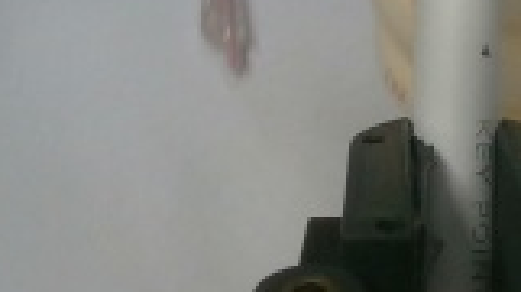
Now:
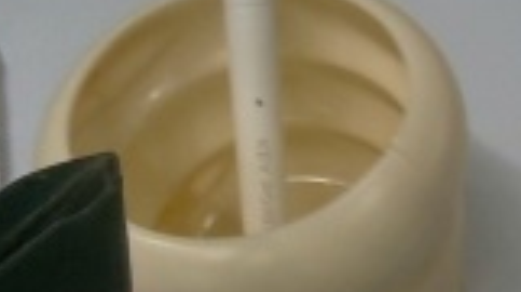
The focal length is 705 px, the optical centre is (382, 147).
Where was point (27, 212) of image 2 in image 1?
on the gripper
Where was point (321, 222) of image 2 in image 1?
out of view
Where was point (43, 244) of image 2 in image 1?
on the gripper
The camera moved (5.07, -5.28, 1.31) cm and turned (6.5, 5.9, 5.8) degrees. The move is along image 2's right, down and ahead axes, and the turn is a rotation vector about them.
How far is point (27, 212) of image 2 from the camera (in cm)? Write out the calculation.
Same point in image 1: it moves with the camera, so can't triangulate
Depth ≈ 7.1 cm
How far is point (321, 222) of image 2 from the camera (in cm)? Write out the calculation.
Same point in image 1: out of view, so can't triangulate
Depth ≈ 13.8 cm
